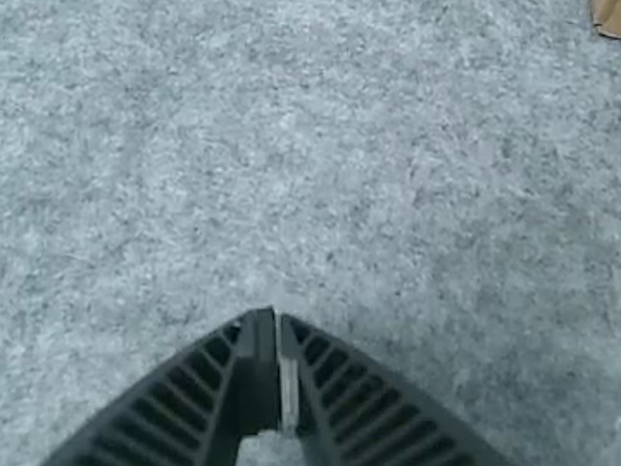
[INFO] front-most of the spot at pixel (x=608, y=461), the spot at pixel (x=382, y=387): spot at pixel (x=382, y=387)
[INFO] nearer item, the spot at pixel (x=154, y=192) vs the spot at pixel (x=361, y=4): spot at pixel (x=154, y=192)
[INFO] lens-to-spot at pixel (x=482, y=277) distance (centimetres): 19.4
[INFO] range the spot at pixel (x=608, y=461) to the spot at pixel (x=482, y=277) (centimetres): 5.0
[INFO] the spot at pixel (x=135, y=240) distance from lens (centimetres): 19.0
